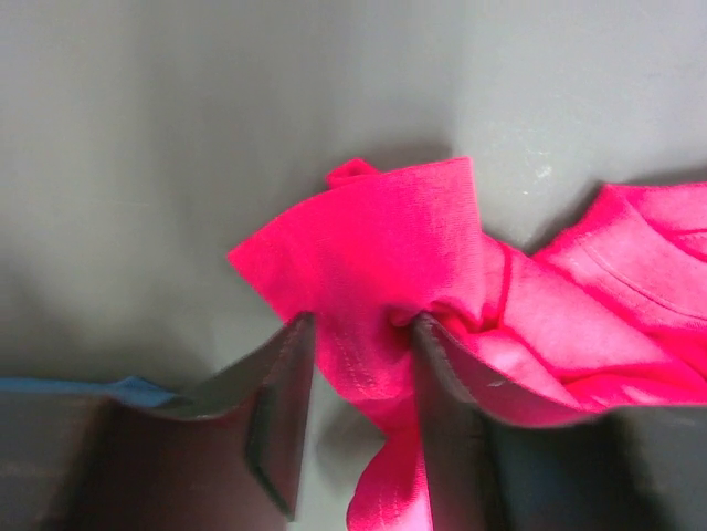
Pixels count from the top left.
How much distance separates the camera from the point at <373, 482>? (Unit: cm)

15.7 centimetres

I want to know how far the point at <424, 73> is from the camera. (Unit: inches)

5.0 inches

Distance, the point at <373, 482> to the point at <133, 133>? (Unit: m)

0.143 metres

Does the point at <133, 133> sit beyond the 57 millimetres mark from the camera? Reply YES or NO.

YES

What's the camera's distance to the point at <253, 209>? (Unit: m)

0.140 metres

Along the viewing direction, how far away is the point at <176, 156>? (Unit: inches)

5.2 inches

